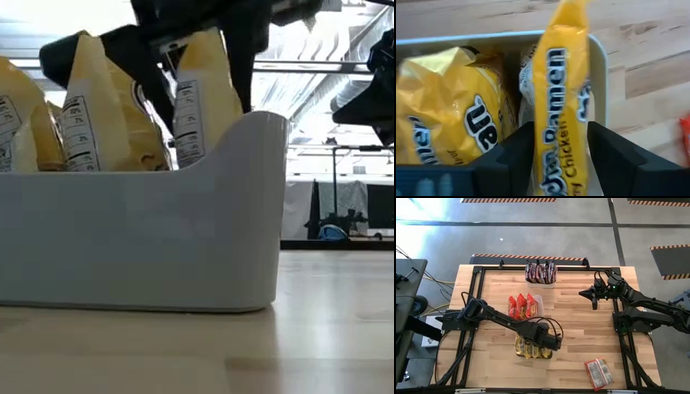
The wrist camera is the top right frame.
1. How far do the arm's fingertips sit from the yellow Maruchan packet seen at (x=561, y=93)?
It measures 4.1cm.
